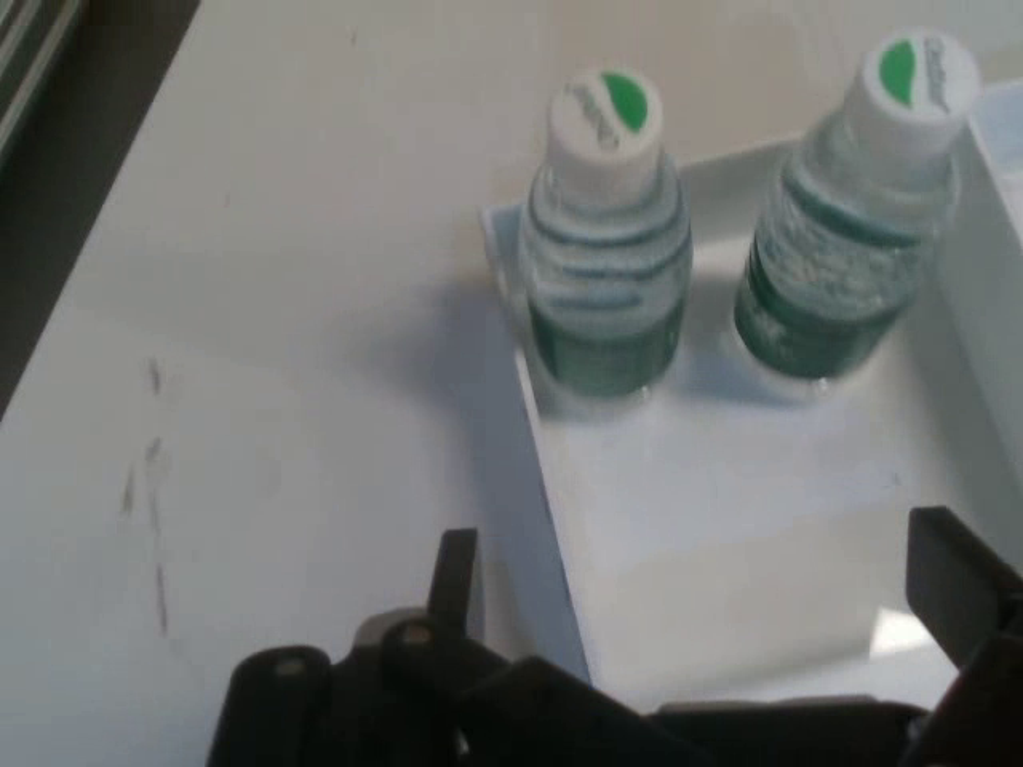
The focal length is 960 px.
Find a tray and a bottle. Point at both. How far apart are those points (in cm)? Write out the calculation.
Tray: pixel (726, 518), depth ≈ 40.4 cm
Bottle: pixel (605, 243), depth ≈ 30.0 cm
Gap across the image ≈ 11.7 cm
Depth gap = 40.4 − 30.0 = 10.4 cm
Distance = √(gap across the image² + depth gap²) = √(11.7² + 10.4²) = 15.7 cm
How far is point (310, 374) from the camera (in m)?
0.44
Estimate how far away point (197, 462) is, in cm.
43.2
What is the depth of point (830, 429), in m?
0.41
